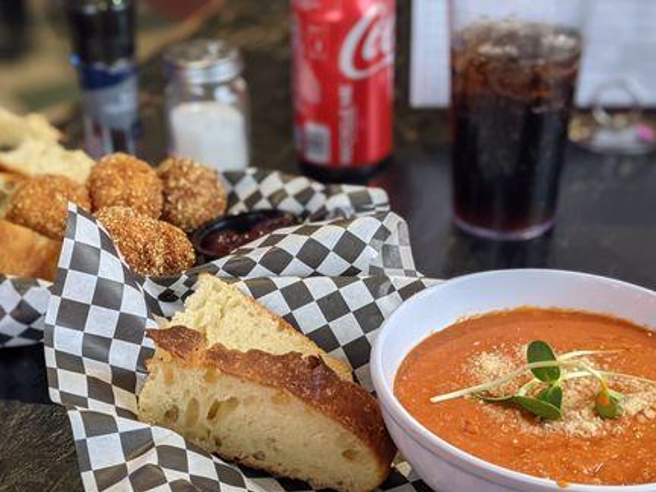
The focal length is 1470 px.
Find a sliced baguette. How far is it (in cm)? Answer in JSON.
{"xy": [266, 410], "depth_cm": 59.4}
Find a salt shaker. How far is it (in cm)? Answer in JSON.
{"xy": [207, 104], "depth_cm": 85.6}
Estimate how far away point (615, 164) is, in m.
0.874
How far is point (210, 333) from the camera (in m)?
0.614
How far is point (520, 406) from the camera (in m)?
0.560
